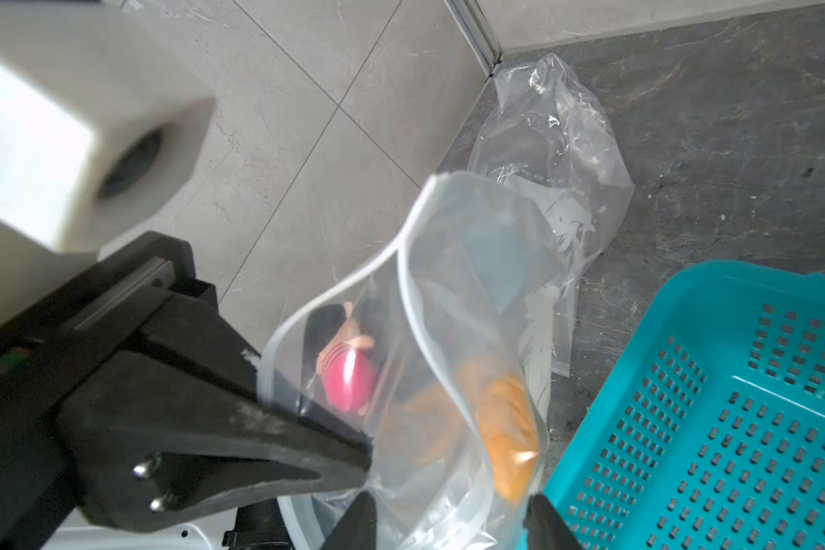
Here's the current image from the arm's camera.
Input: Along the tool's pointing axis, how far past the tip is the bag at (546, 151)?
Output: ~16.3 inches.
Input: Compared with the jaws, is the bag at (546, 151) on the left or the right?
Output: Right.
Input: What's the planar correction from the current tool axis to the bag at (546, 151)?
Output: 4.4 inches to the right and 2.4 inches up.
